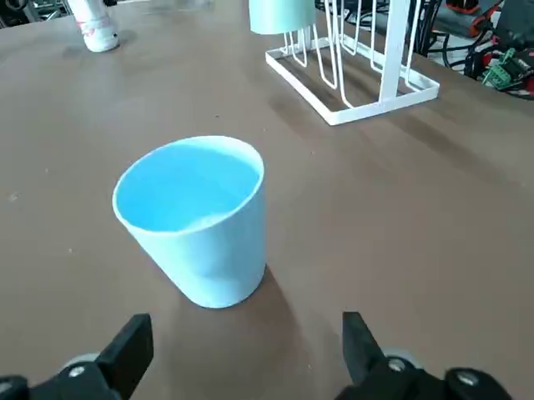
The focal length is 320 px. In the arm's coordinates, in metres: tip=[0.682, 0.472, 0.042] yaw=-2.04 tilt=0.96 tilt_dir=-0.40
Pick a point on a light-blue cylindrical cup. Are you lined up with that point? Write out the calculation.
Light-blue cylindrical cup: at (189, 202)
Going straight down, the gripper lands at: (260, 347)
Error right in the picture ≈ -0.042 m
Error up in the picture ≈ 0.079 m
Picture right, in the arm's axes = (cos(yaw), sin(yaw)) = (cos(-2.04), sin(-2.04)) = (-0.452, -0.892)
Picture up, in the arm's axes = (-sin(yaw), cos(yaw)) = (0.892, -0.452)
Move = error right × picture right + error up × picture up = -0.042 × (-0.452, -0.892) + 0.079 × (0.892, -0.452) = (0.089, 0.002) m
Goal = tip + move = (0.682, 0.472) + (0.089, 0.002) = (0.771, 0.474) m
Length of the move = √(0.089² + 0.002²) = 0.089 m
Lined up (within 0.02 m)? 0.089 ≥ 0.02, so no
